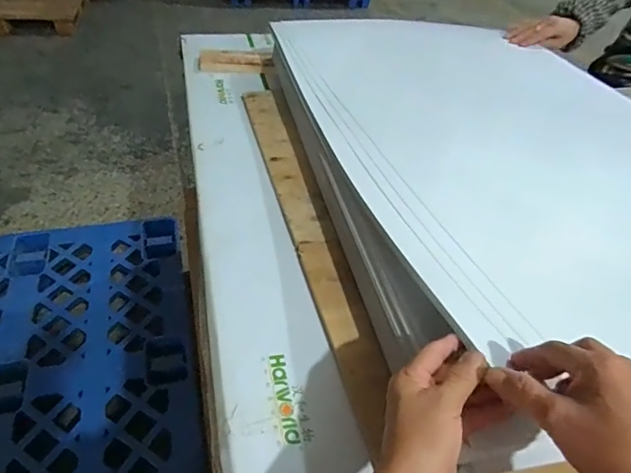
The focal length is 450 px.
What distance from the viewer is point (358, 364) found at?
1.614 feet

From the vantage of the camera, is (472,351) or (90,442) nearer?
(472,351)

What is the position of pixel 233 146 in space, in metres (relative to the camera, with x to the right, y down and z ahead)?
(-0.142, -0.155, 0.758)

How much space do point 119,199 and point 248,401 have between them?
1534mm

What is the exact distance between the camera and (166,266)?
55.76 inches

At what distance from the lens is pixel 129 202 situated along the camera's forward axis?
1751 mm

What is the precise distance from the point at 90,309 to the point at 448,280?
1.167m

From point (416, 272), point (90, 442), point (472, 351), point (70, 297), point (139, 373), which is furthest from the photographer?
point (70, 297)

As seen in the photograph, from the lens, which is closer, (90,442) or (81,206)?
(90,442)

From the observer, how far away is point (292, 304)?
542 millimetres

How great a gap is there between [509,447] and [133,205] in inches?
65.62

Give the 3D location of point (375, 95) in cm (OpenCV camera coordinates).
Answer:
(10.6, -25.2, 81.1)

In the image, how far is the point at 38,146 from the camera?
1914 millimetres

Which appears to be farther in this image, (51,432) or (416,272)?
(51,432)

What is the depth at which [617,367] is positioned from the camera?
0.959 ft

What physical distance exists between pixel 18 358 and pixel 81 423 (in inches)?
11.04

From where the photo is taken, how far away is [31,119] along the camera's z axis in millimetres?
2019

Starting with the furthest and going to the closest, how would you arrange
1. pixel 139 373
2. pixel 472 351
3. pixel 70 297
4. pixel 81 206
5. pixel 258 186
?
pixel 81 206 → pixel 70 297 → pixel 139 373 → pixel 258 186 → pixel 472 351

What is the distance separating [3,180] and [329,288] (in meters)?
1.689

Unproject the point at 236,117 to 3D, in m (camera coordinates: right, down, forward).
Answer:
(-0.147, -0.220, 0.818)

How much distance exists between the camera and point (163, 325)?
1.294 m

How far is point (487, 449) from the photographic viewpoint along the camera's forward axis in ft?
1.226

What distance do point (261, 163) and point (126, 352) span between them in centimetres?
79.5
